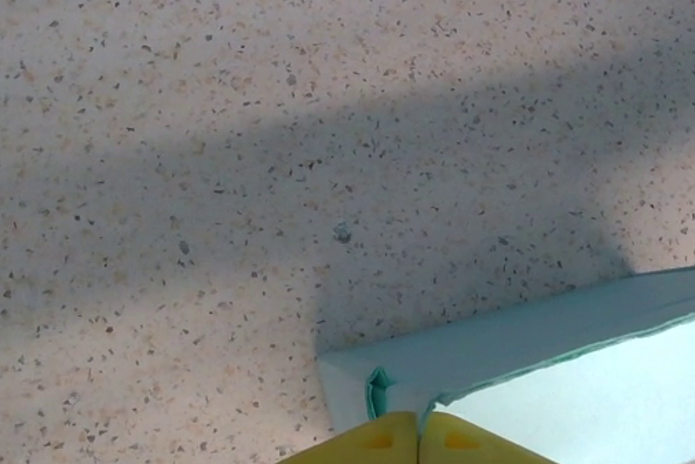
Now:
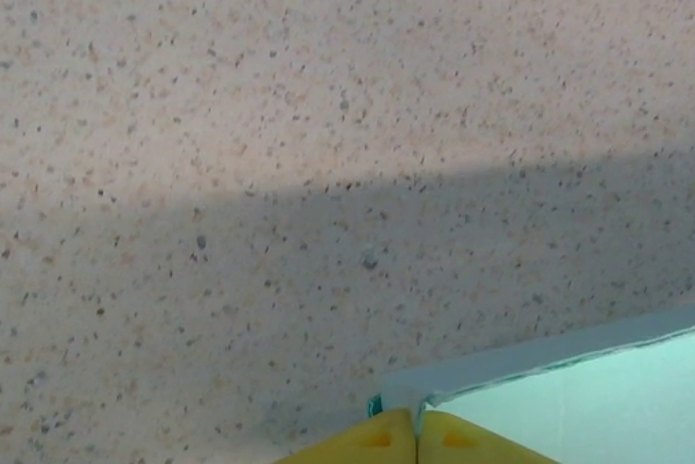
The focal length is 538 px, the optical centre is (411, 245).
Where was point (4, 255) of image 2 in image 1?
[6, 295]
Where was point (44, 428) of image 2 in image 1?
[90, 438]
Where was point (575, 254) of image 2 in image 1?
[535, 190]
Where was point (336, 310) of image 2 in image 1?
[321, 287]
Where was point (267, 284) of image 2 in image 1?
[254, 274]
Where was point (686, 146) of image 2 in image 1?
[634, 58]
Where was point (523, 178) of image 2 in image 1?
[478, 123]
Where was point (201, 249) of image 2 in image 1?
[186, 254]
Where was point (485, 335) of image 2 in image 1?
[459, 283]
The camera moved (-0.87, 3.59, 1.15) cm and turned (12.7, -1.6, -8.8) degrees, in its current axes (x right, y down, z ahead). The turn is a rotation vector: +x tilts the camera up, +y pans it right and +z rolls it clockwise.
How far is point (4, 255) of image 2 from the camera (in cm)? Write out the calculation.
In image 1: (6, 295)
Lens distortion: small
Corrected for the turn = (6, 295) rotated by (-12.7, 1.6, 8.8) degrees = (4, 353)
Parallax in y = 353 - 255 = 98 px
Pixels from centre = 353 - 245 = 108 px
Depth = (focal length · move down - pixels from centre · move ahead) / parallax = (538 · 3.59 - 108 · 1.15) / 98 = (1931.42 - 124.2) / 98 = 1807.22 / 98 = 18.4 cm
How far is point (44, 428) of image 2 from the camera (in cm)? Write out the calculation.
In image 1: (90, 438)
Lens distortion: small
Corrected for the turn = (90, 438) rotated by (-12.7, 1.6, 8.8) degrees = (42, 523)
Parallax in y = 523 - 428 = 95 px
Pixels from centre = 523 - 245 = 278 px
Depth = (focal length · move down - pixels from centre · move ahead) / parallax = (538 · 3.59 - 278 · 1.15) / 95 = (1931.42 - 319.7) / 95 = 1611.72 / 95 = 17.0 cm
